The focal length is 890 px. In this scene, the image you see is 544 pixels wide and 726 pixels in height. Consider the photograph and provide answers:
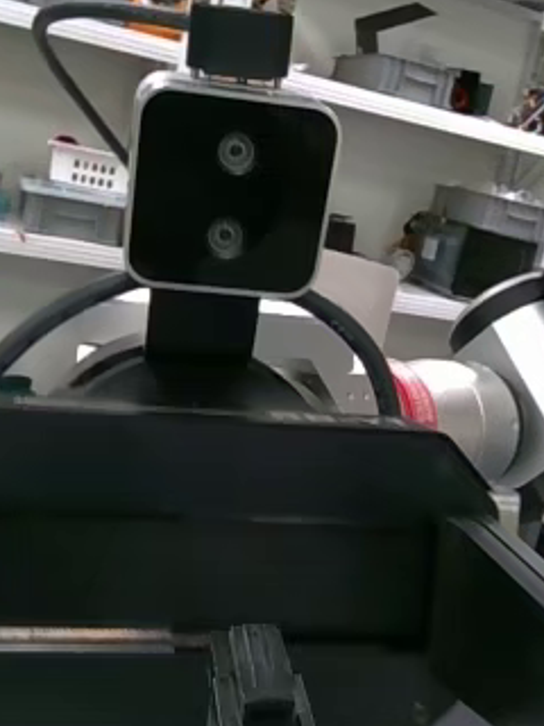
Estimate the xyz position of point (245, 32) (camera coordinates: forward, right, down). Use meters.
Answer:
(0.183, -0.005, -0.068)

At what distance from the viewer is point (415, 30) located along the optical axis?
10.589ft

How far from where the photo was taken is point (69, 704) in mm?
172

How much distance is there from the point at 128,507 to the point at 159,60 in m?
2.600

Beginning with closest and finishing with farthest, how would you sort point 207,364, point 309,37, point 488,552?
point 488,552, point 207,364, point 309,37

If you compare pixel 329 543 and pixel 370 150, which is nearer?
pixel 329 543

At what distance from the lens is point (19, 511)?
168mm

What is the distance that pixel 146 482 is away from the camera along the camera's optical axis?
172 mm

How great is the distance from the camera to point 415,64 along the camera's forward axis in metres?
2.816

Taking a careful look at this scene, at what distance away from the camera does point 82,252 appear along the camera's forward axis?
2.547 metres

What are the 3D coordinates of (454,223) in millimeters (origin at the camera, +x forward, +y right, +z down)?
(3197, 657, -502)

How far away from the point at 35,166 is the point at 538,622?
2904 millimetres

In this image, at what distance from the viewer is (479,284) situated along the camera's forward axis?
318.5 cm

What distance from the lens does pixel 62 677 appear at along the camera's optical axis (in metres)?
0.171

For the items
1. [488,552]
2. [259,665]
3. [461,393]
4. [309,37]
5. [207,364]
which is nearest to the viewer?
[259,665]

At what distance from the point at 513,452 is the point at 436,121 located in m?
2.602

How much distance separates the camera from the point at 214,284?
0.190 metres

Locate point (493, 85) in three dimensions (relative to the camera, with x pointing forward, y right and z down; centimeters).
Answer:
(338.1, 84.3, -106.0)

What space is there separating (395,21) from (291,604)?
3.009 meters

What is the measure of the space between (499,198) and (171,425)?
9.869 feet

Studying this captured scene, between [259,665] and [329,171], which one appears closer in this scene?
[259,665]

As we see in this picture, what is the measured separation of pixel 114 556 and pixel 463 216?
10.290 ft

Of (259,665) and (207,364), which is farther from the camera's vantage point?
(207,364)
